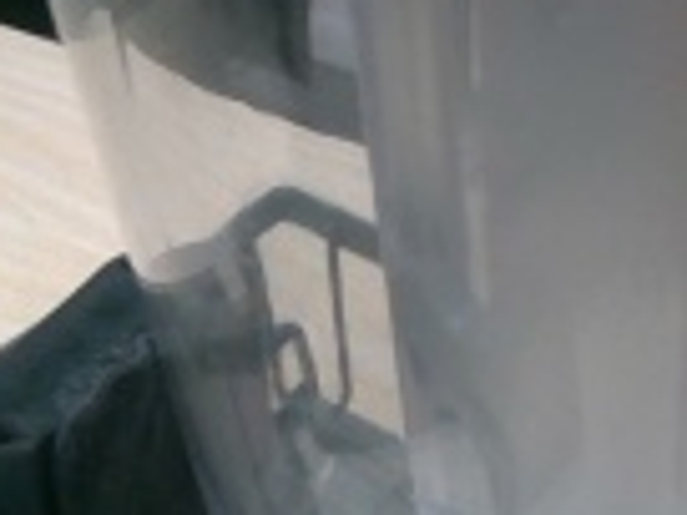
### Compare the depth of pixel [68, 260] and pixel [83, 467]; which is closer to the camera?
pixel [83, 467]

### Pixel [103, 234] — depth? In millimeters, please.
442 millimetres

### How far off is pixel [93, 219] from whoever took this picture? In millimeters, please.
451 millimetres

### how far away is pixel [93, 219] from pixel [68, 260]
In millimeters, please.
26 millimetres

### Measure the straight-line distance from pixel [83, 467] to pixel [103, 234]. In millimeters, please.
377 millimetres

